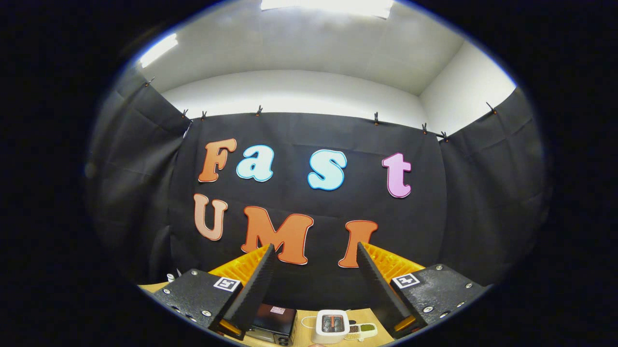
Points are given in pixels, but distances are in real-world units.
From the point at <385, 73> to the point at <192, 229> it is 3.02 m.
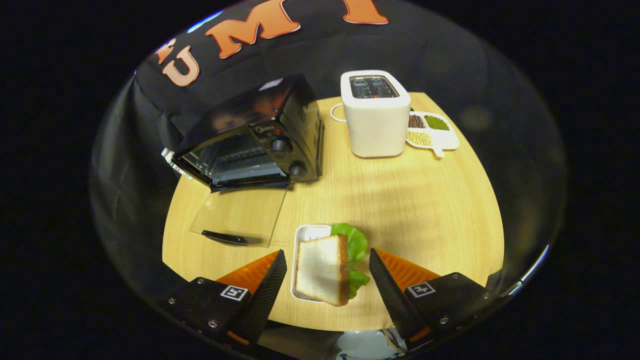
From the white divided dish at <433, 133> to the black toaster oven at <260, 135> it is 0.39 m.
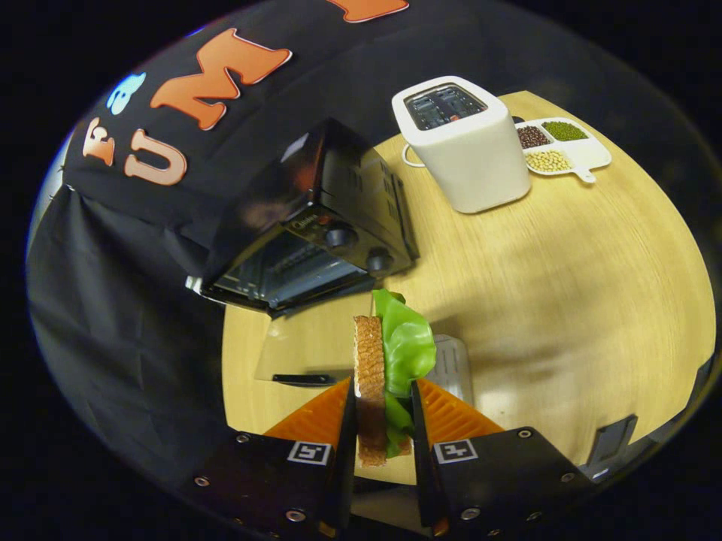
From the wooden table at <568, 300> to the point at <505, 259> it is 0.10 m.
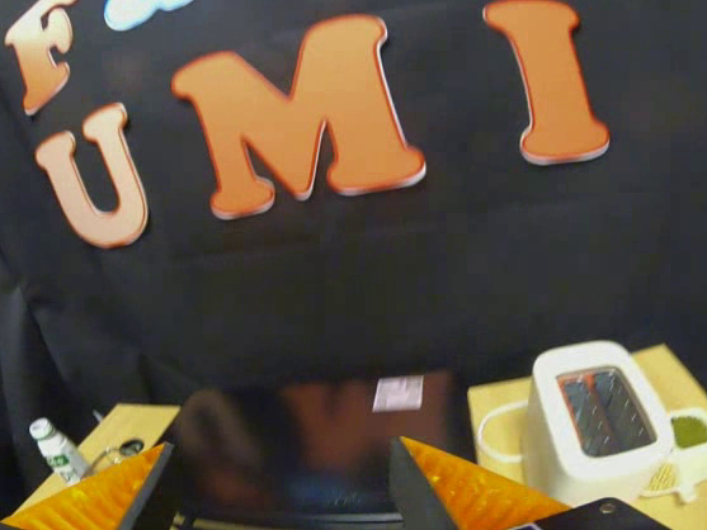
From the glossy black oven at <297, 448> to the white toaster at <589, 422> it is 0.28 m.
